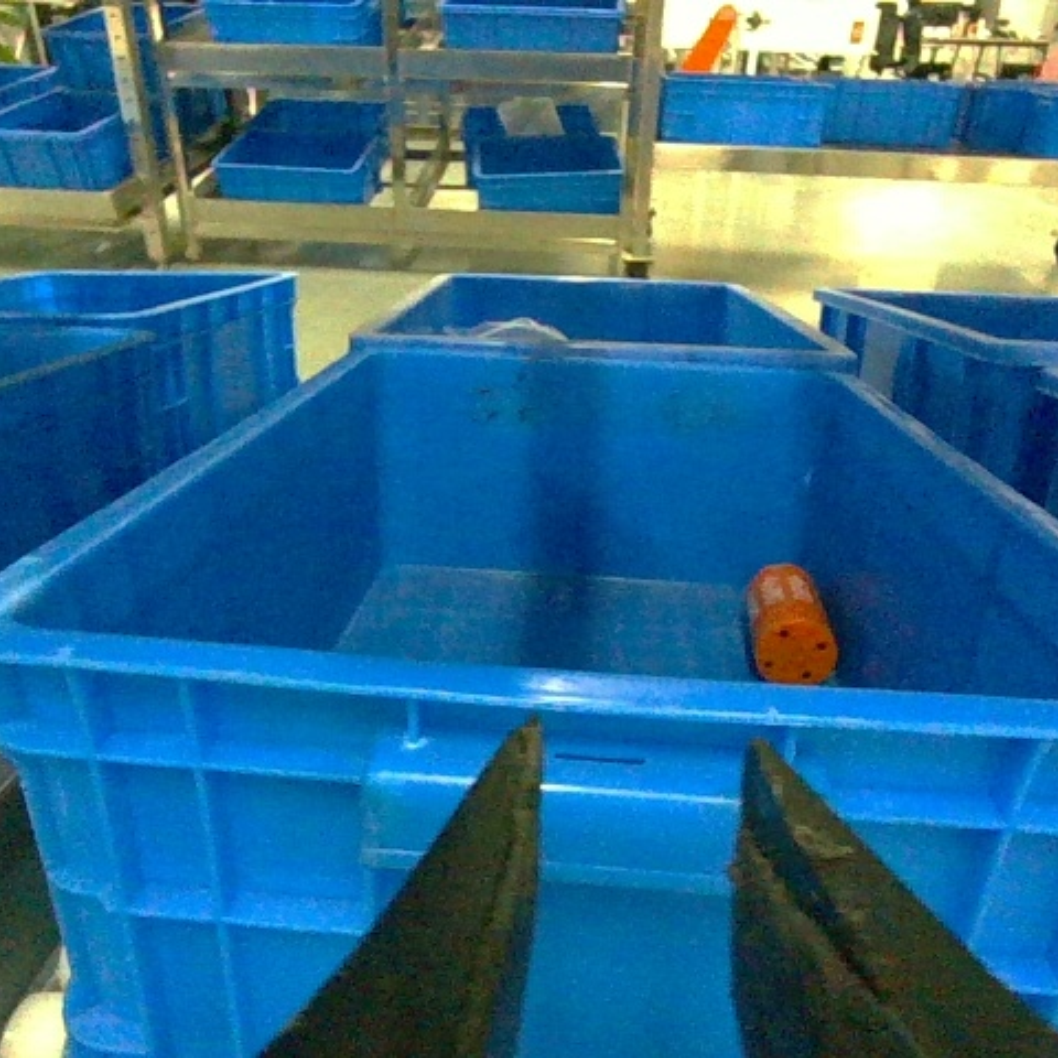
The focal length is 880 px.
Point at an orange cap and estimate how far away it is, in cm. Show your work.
Position in the image: (792, 638)
Edge pixels: (750, 631), (826, 620)
Size in pixels = √((826 − 750)² + (631 − 620)²) = 77 px
Real size ≈ 4.3 cm
Distance from the camera = focal length × real size / size in pixels = 880 × 4.3 / 77 = 49.1 cm
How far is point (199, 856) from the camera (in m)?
0.22
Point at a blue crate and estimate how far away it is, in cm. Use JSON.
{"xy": [250, 682], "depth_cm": 19.1}
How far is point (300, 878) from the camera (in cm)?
22.2
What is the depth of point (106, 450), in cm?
58.3
